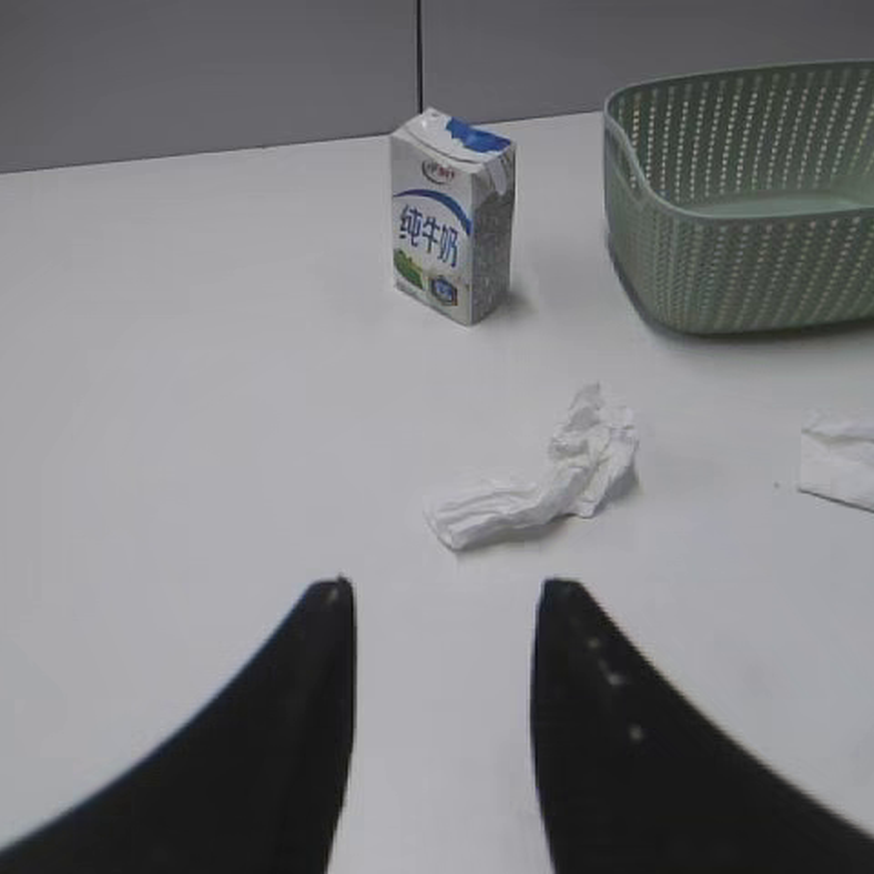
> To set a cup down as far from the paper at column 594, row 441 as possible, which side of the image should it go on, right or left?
left
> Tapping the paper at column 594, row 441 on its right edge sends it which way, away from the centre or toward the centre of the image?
toward the centre
